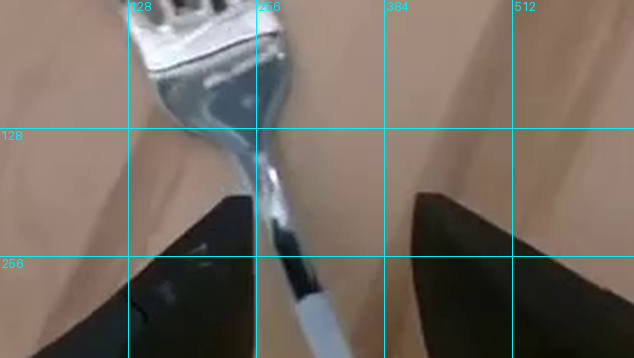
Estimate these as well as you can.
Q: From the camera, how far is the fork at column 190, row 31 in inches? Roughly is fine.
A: 5
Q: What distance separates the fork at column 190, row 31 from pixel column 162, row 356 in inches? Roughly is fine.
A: 3
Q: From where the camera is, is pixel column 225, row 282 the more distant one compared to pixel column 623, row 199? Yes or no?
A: no
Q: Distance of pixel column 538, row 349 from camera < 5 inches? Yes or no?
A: yes
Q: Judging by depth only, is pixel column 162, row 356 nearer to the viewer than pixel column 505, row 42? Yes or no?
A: yes
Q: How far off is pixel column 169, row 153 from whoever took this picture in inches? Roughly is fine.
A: 5
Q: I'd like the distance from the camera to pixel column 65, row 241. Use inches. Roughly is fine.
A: 5
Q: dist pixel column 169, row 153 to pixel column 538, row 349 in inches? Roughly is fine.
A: 3
